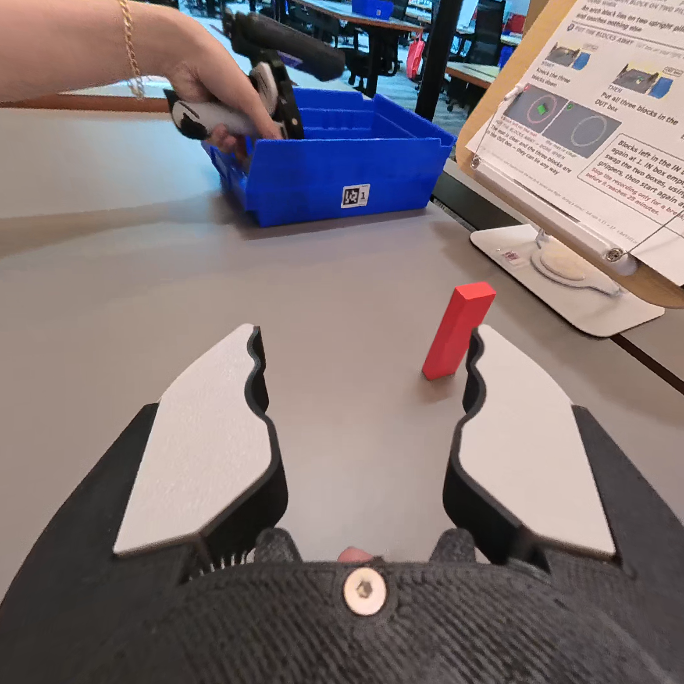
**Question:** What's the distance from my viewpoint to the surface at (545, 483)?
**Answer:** 6.6 centimeters

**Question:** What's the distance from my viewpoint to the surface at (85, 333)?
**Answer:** 29.9 centimeters

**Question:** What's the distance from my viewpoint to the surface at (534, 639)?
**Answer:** 4.3 centimeters

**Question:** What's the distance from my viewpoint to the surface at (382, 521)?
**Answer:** 21.7 centimeters

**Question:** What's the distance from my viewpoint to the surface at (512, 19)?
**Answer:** 464.8 centimeters

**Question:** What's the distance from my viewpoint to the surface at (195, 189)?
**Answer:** 49.2 centimeters

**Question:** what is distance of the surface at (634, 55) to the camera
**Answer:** 30.4 centimeters

